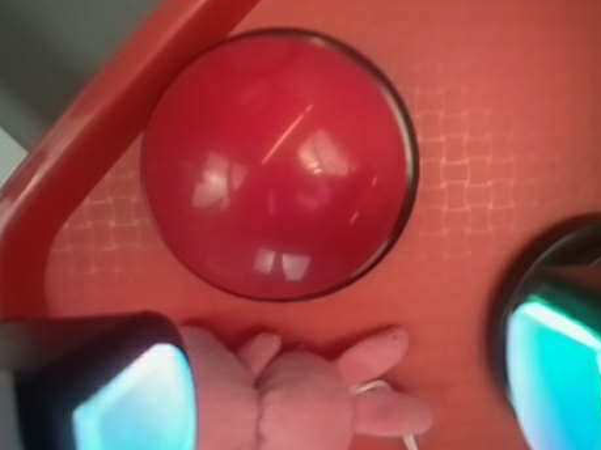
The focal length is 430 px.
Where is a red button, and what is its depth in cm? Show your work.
Position in the image: (279, 155)
Opposite edges: (280, 30), (280, 300)
Apparent size = 300 - 30 = 270 px
True size: about 7.5 cm
Depth = focal length * true size / apparent size = 430 * 7.5 / 270 = 11.9 cm
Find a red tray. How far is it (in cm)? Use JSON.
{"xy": [579, 33], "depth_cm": 14.9}
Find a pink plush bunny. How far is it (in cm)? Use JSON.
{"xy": [276, 412], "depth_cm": 12.1}
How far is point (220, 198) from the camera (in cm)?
11.1
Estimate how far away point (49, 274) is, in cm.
14.2
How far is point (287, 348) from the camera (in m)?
0.148
